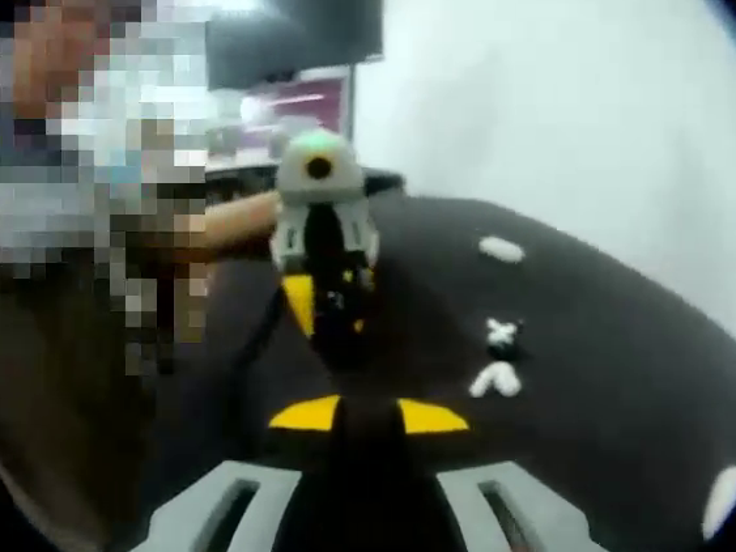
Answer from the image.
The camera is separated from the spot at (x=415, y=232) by 439mm.
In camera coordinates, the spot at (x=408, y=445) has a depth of 74mm.
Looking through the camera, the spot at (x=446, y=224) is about 500mm away.
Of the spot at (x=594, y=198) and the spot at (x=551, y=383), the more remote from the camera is the spot at (x=594, y=198).
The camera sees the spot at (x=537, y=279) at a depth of 294mm.
